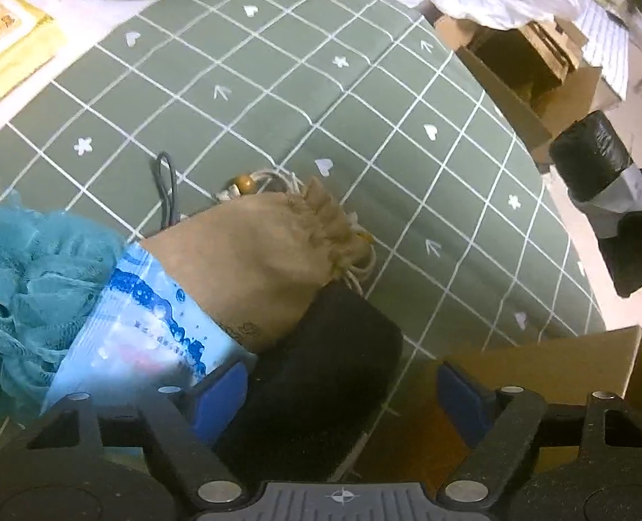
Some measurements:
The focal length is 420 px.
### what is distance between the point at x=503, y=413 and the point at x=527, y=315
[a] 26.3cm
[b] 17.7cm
[a] 26.3cm

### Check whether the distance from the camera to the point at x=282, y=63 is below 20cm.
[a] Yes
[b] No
[b] No

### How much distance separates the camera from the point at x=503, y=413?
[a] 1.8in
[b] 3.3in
[b] 3.3in

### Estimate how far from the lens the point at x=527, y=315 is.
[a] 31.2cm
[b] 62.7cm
[a] 31.2cm

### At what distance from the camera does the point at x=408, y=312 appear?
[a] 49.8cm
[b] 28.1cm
[b] 28.1cm

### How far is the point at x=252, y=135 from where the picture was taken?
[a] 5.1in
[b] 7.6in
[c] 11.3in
[c] 11.3in

